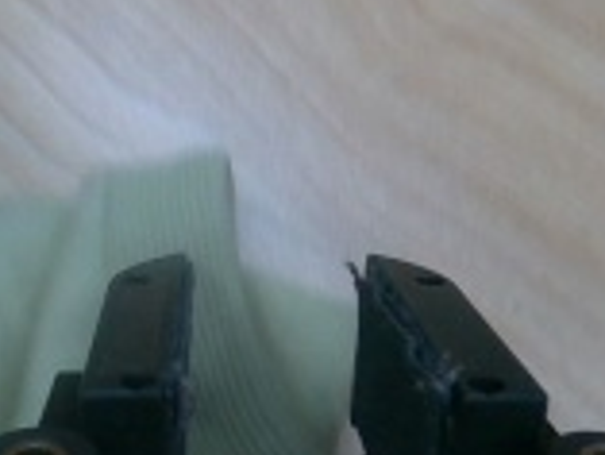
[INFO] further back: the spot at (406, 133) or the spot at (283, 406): the spot at (406, 133)
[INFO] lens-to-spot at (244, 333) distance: 11 cm
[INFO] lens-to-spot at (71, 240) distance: 11 cm
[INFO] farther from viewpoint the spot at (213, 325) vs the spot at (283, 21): the spot at (283, 21)
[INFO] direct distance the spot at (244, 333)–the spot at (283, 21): 7 cm
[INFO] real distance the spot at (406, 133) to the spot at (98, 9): 6 cm
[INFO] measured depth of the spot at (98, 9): 15 cm
